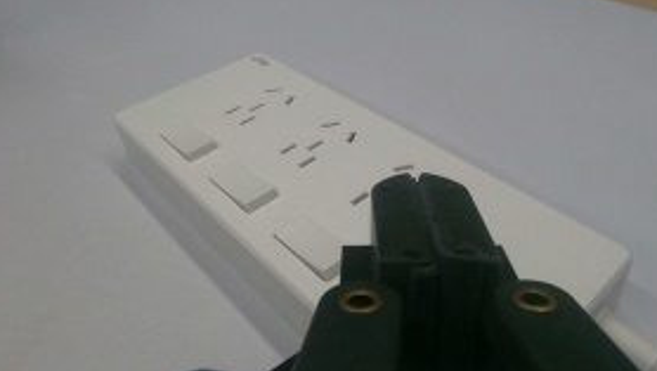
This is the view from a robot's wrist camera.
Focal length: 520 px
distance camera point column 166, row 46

363 mm

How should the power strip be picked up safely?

Grip it by the sides of its casing, keeping clear of the socket holes and not pulling on the cord.

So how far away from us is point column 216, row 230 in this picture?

201 mm

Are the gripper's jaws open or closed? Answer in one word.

Closed

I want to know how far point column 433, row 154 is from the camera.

207 mm

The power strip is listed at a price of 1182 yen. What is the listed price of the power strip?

The power strip is listed at 1182 yen.

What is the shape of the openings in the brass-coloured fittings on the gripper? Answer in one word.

Round

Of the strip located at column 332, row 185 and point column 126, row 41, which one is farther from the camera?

point column 126, row 41

